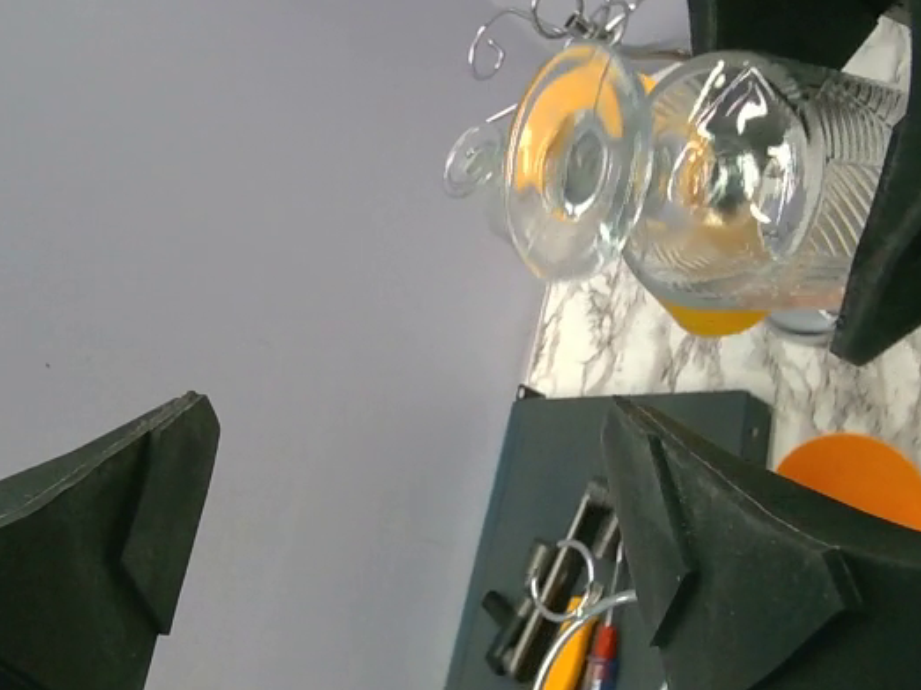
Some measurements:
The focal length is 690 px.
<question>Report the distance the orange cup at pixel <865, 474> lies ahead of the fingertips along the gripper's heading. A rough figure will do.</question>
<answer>4 in</answer>
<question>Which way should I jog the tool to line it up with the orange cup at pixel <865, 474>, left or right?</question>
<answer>right</answer>
